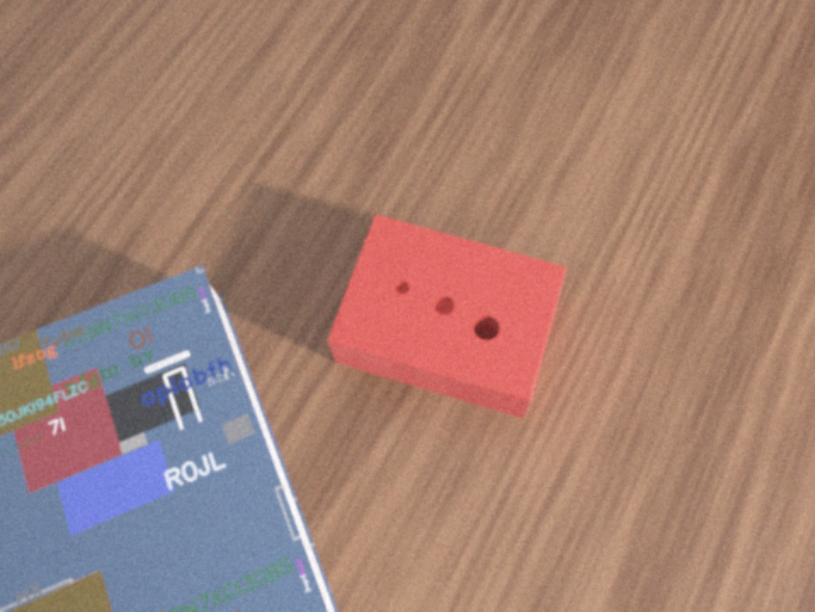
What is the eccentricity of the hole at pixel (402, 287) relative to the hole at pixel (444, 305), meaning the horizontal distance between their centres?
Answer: 0.7 inches
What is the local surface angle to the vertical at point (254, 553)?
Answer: 90°
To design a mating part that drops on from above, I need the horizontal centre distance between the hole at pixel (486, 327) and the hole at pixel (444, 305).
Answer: 0.8 inches
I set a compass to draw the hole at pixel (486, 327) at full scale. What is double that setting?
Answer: 0.4 inches
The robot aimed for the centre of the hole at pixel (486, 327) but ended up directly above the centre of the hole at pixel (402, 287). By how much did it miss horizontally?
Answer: 1.5 inches
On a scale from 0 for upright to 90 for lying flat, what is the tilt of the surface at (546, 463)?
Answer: 90°
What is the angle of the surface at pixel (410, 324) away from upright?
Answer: 90°
